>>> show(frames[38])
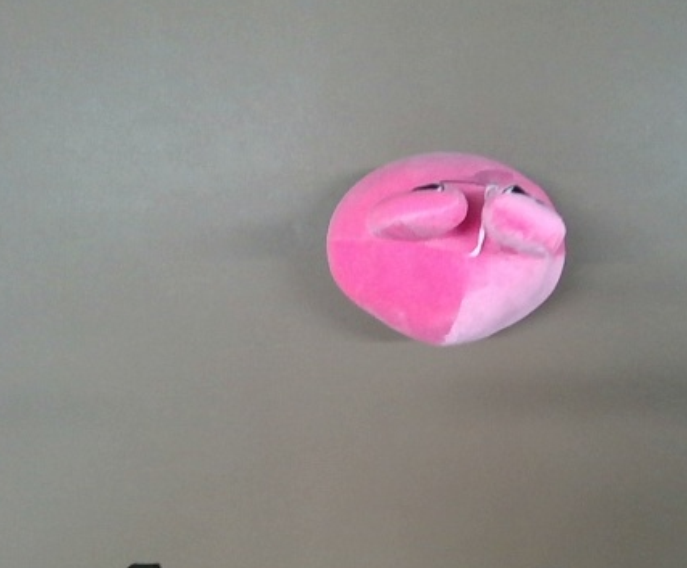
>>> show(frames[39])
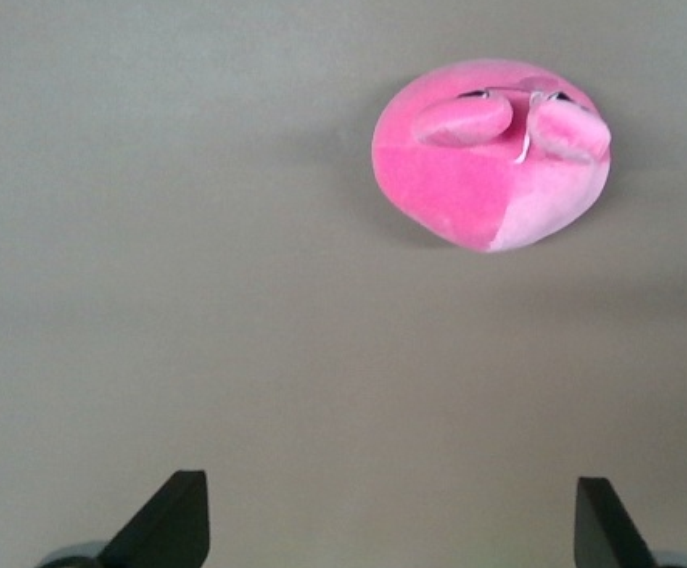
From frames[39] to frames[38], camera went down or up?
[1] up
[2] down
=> [1] up
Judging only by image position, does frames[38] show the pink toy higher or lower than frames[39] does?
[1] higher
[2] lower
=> [2] lower
